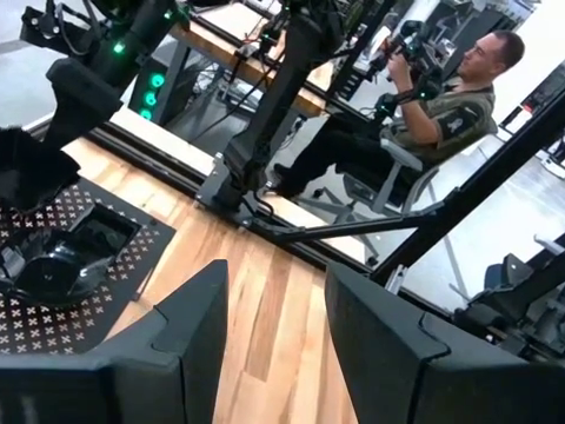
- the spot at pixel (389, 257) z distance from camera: 79.6 cm
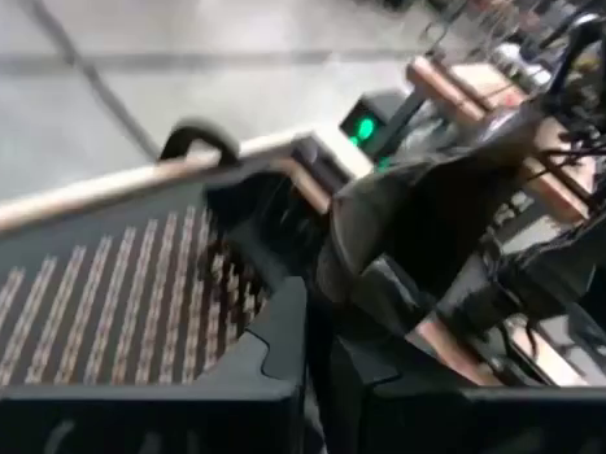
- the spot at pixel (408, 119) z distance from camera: 178.7 cm
